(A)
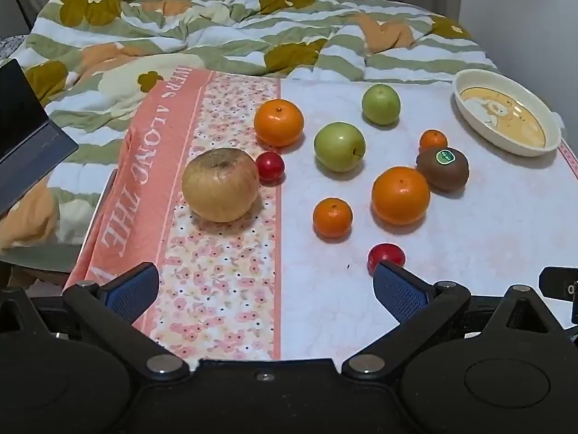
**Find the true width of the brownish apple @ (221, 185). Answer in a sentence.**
My estimate is 7.2 centimetres.

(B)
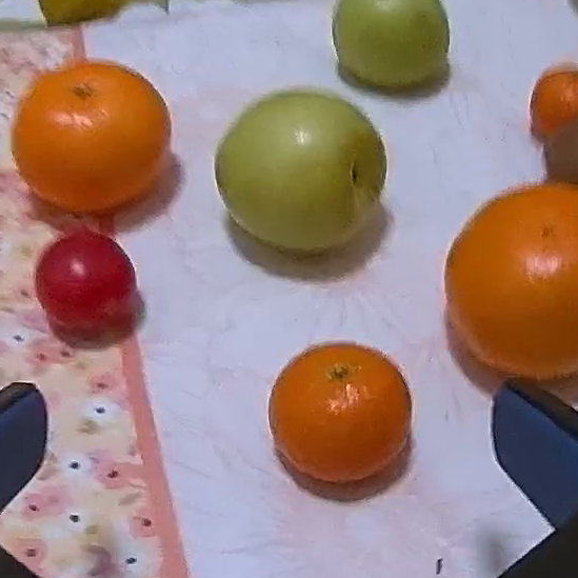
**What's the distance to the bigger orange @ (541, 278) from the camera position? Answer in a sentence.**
The bigger orange @ (541, 278) sits about 20.4 centimetres away.

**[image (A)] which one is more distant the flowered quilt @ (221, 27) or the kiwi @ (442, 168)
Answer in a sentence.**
My answer is the flowered quilt.

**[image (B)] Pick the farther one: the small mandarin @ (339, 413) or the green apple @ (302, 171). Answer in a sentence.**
The green apple is the farther one.

